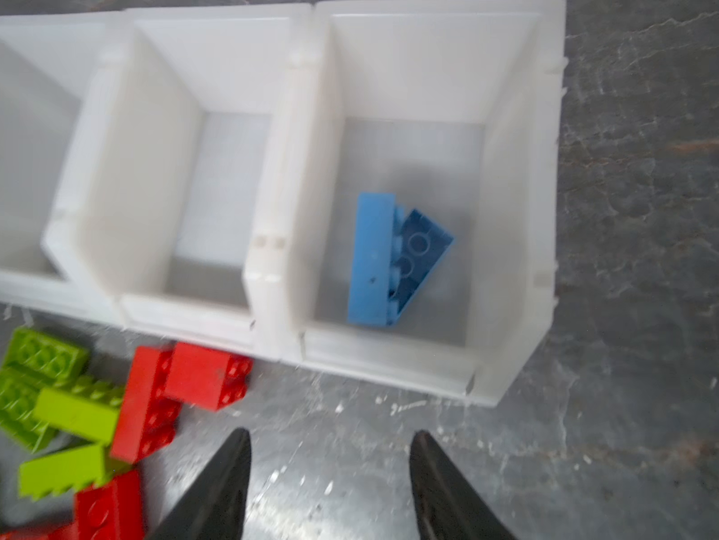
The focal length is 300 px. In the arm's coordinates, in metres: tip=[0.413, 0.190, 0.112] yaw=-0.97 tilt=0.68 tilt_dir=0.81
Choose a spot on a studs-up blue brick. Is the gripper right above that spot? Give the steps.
Studs-up blue brick: at (392, 233)
Where the gripper would land: (358, 386)
Error right in the picture ≈ 0.024 m
Error up in the picture ≈ 0.078 m
Picture right, in the arm's axes = (cos(yaw), sin(yaw)) = (cos(-0.97), sin(-0.97)) = (0.565, -0.825)
Picture up, in the arm's axes = (-sin(yaw), cos(yaw)) = (0.825, 0.565)
Move = error right × picture right + error up × picture up = 0.024 × (0.565, -0.825) + 0.078 × (0.825, 0.565) = (0.078, 0.024) m
New position = tip + move = (0.413, 0.190) + (0.078, 0.024) = (0.491, 0.214) m
Length of the move = √(0.078² + 0.024²) = 0.082 m
Lined up (within 0.02 m)? 0.082 ≥ 0.02, so no
